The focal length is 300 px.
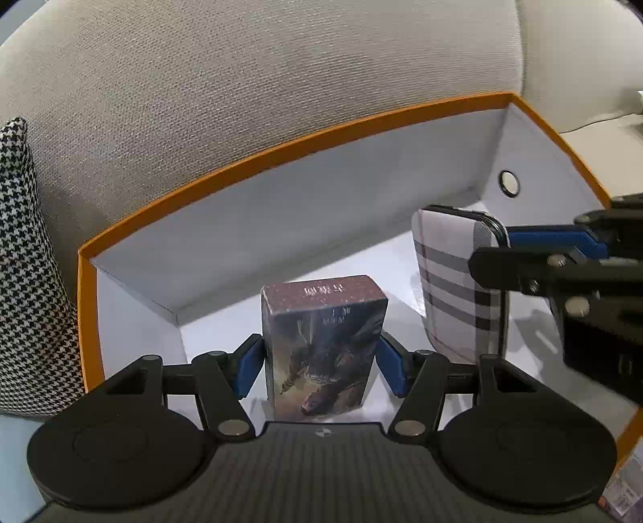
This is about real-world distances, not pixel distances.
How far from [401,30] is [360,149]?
0.131m

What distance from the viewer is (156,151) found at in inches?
7.29

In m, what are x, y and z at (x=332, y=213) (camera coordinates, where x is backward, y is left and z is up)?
(-0.205, -0.006, 0.038)

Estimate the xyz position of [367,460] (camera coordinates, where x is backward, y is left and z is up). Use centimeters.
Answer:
(-5.1, -0.9, -3.8)

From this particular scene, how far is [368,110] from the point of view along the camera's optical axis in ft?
0.729

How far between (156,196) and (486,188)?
0.264 m

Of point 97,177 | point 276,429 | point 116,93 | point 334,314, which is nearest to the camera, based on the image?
point 276,429

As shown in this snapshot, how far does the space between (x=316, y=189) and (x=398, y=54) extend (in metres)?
0.142

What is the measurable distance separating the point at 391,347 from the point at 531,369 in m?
0.133

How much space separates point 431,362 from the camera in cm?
9.3

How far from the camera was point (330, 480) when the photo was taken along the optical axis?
4.4 cm

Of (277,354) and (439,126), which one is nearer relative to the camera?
(277,354)

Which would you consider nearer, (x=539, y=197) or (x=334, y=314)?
(x=334, y=314)

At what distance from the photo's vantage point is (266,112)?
19.8 cm

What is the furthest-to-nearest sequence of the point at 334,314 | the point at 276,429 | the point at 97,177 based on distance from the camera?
the point at 97,177, the point at 334,314, the point at 276,429

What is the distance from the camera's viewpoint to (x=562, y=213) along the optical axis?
147 mm

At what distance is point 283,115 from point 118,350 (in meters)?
0.192

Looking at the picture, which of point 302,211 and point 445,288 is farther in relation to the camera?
point 302,211

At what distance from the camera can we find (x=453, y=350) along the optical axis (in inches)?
6.38

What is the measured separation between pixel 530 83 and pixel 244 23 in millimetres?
325

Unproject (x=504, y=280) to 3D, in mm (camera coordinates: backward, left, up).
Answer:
(-107, -73, -5)

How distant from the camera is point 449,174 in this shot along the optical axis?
212 mm

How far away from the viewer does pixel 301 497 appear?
0.132 feet
